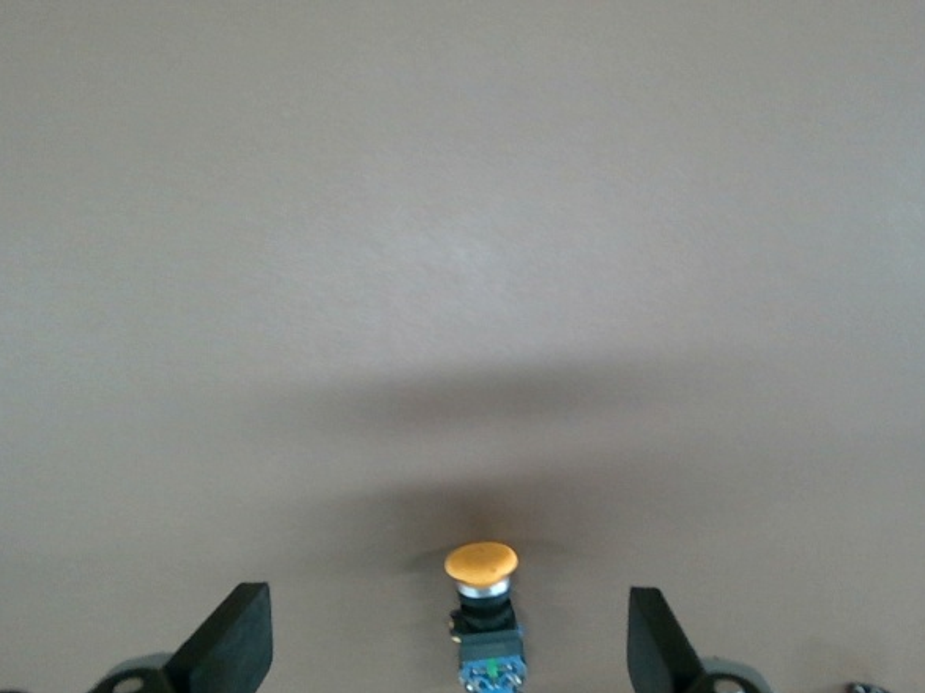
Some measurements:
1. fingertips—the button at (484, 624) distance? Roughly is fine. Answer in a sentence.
The gap is 0.18 meters.
